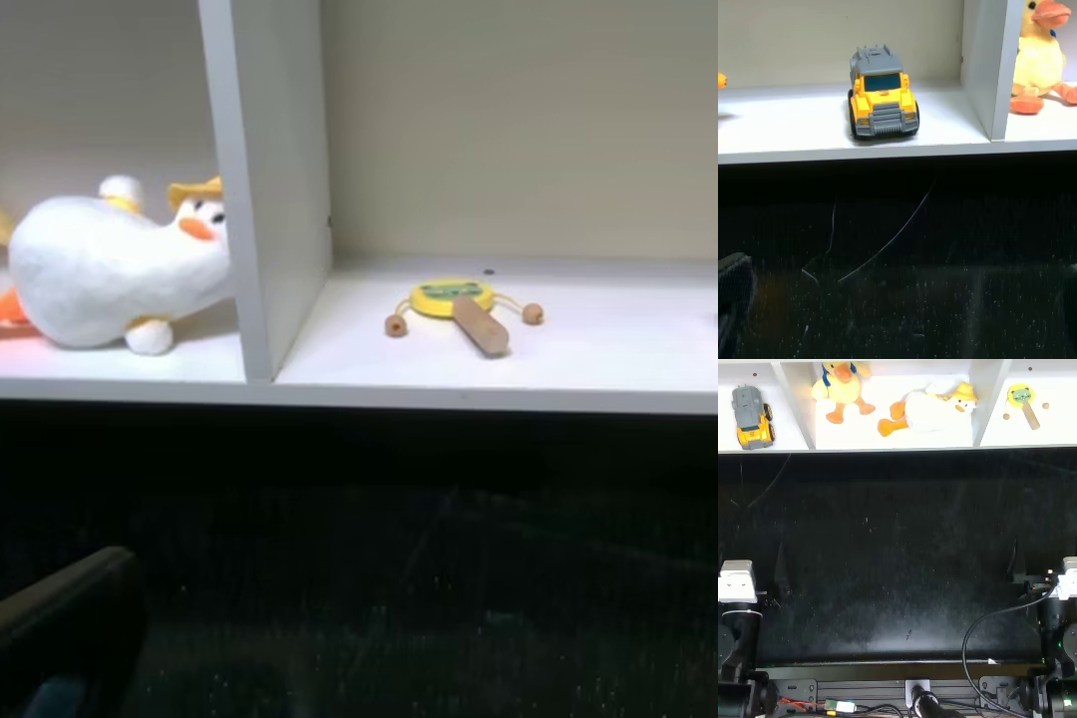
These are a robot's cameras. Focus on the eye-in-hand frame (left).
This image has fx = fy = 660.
<question>Find: distance between gripper tips and the small wooden rattle at pixel (464,312).</question>
<answer>28 cm</answer>
<question>For the next grasp on the white goose plush at pixel (121,270), shift left or shift right?</question>
<answer>left</answer>
<question>How far is it, along the gripper's heading, from the fingertips to the white goose plush at pixel (121,270)?</question>
<answer>22 cm</answer>
